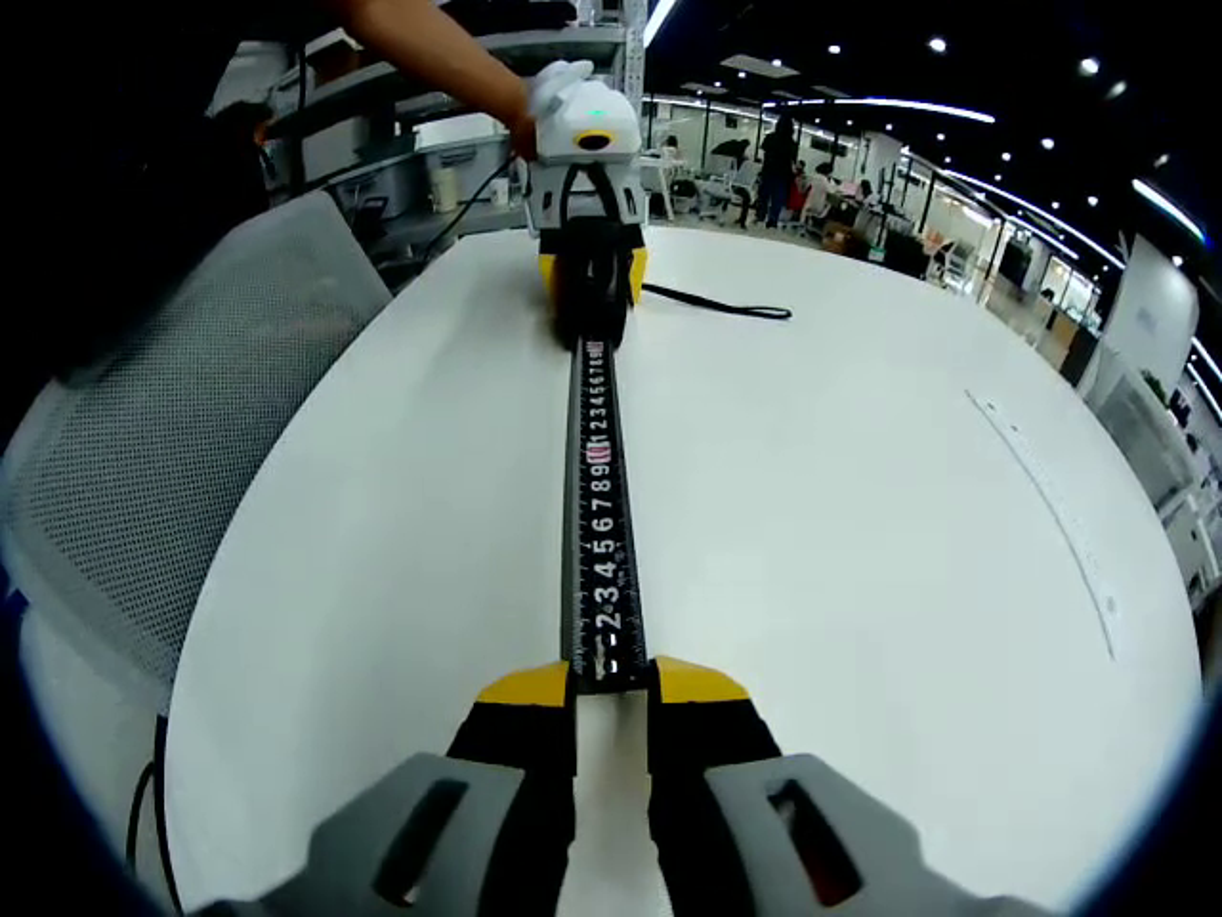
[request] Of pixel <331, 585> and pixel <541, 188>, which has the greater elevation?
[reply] Pixel <541, 188>
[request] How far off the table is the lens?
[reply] 5.6 inches
